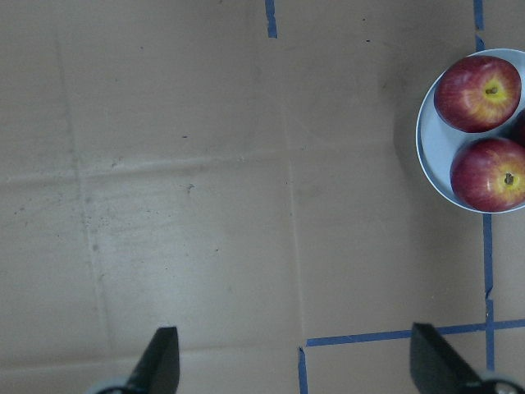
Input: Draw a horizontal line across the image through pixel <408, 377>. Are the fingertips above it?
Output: Yep.
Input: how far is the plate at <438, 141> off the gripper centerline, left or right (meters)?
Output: With respect to the gripper tips, the lateral displacement of the plate at <438, 141> is 0.187 m right.
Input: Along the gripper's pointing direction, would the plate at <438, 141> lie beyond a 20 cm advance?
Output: yep
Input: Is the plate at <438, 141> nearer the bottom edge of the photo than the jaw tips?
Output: Nope.
